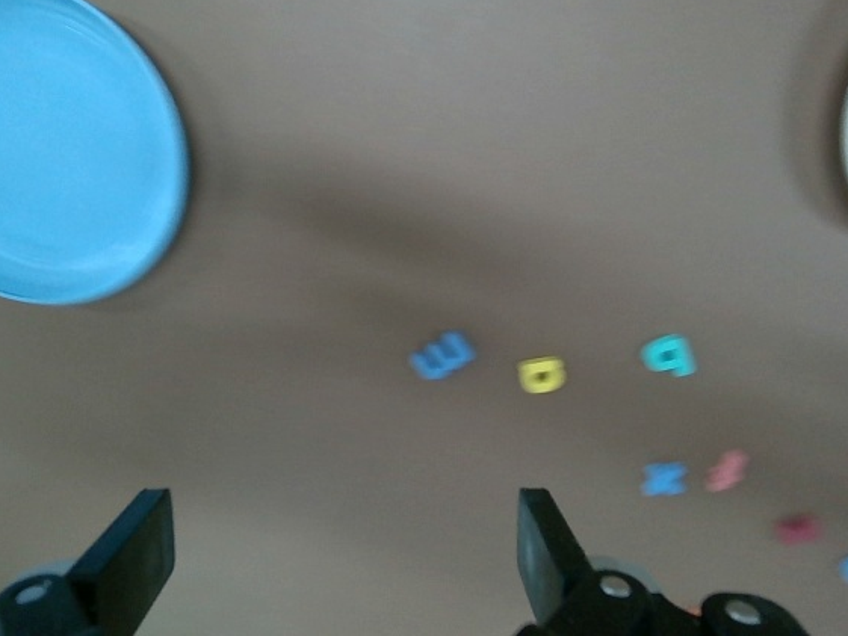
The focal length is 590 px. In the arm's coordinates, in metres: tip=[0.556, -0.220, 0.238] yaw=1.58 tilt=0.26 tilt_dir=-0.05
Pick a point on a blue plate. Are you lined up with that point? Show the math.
Blue plate: pixel (41, 156)
Where the gripper would land: (374, 246)
Error right in the picture ≈ -0.212 m
Error up in the picture ≈ 0.064 m
Picture right, in the arm's axes = (cos(yaw), sin(yaw)) = (cos(1.58), sin(1.58)) = (-0.009, 1.000)
Picture up, in the arm's axes = (-sin(yaw), cos(yaw)) = (-1.000, -0.009)
Move = error right × picture right + error up × picture up = -0.212 × (-0.009, 1.000) + 0.064 × (-1.000, -0.009) = (-0.062, -0.213) m
Goal = tip + move = (0.556, -0.220) + (-0.062, -0.213) = (0.494, -0.433) m
Distance to move = √((-0.062)² + (-0.213)²) = 0.222 m
Lined up (within 0.02 m)? 0.222 ≥ 0.02, so no
